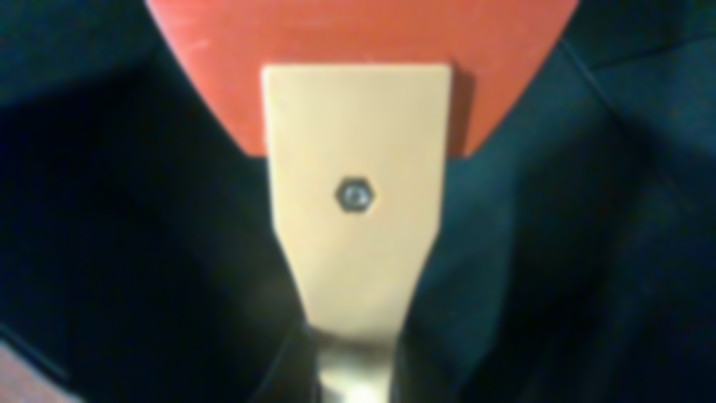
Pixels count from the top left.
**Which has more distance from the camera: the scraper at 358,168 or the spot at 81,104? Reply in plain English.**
From the camera's viewpoint, the farther of the spot at 81,104 and the scraper at 358,168 is the spot at 81,104.

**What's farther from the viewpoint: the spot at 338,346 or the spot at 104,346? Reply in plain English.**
Checking the spot at 338,346 against the spot at 104,346, the farther from the camera turns out to be the spot at 104,346.

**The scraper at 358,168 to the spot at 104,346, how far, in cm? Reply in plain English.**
The direct distance between the scraper at 358,168 and the spot at 104,346 works out to 11.3 cm.

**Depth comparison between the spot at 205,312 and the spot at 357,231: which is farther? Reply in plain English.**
Of the spot at 205,312 and the spot at 357,231, the one farther from the camera is the spot at 205,312.

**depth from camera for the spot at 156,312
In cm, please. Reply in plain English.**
From where the picture was taken, the spot at 156,312 is about 14.4 cm away.

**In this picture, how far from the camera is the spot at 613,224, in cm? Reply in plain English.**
From the lens, the spot at 613,224 is about 15.0 cm away.

